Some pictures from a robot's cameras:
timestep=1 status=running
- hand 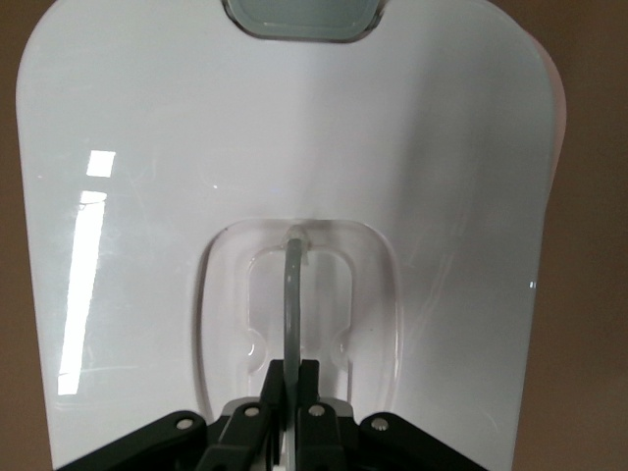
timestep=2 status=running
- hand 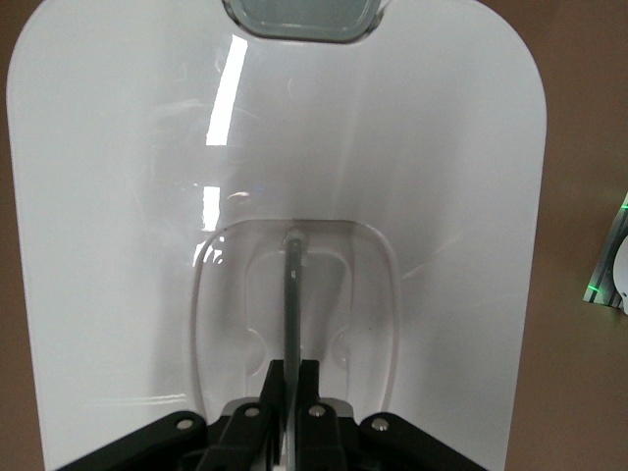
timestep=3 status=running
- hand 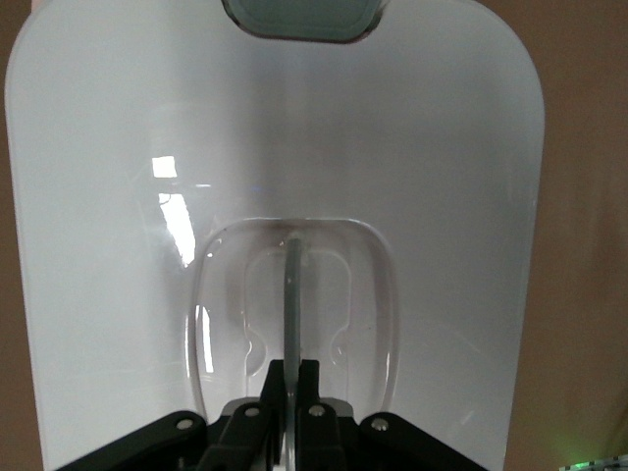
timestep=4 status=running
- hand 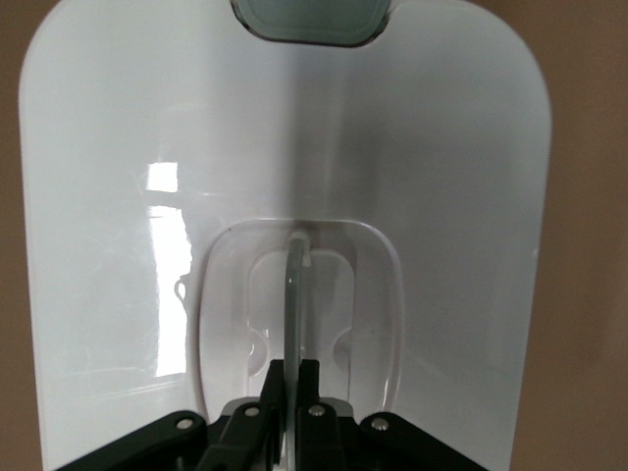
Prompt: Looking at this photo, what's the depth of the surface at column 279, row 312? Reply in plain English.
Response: Relative to the camera, the surface at column 279, row 312 sits at a depth of 17.9 cm.

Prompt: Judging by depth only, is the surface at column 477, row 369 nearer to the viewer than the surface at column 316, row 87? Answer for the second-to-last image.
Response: No

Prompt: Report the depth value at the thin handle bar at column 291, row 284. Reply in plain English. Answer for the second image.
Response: The thin handle bar at column 291, row 284 appears at a camera distance of 18.7 cm.

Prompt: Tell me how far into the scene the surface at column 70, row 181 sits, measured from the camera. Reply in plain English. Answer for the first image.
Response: The picture puts the surface at column 70, row 181 at a depth of 19.3 cm.

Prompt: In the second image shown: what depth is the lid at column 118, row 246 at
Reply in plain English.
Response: Seen from the camera, the lid at column 118, row 246 lies at a depth of 18.4 cm.

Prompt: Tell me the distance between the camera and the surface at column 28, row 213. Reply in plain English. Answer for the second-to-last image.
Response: The distance from the camera to the surface at column 28, row 213 is 18.7 cm.

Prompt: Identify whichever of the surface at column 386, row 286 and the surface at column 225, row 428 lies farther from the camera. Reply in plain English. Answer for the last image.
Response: Of the surface at column 386, row 286 and the surface at column 225, row 428, the more distant from the viewpoint is the surface at column 386, row 286.

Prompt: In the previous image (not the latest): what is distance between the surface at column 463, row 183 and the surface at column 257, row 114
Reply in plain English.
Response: The surface at column 463, row 183 and the surface at column 257, row 114 are 12.1 cm apart.

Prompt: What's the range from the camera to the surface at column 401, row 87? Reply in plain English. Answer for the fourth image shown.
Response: The depth of the surface at column 401, row 87 is 16.6 cm.

